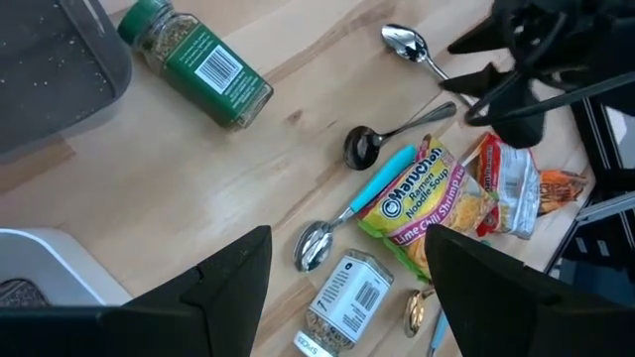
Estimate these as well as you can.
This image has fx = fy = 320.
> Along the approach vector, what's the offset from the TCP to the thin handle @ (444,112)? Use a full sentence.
Along the tool axis, the thin handle @ (444,112) sits beyond the tool tip by 12.6 in.
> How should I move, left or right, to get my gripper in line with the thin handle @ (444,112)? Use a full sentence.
The thin handle @ (444,112) is positioned to the gripper's right.
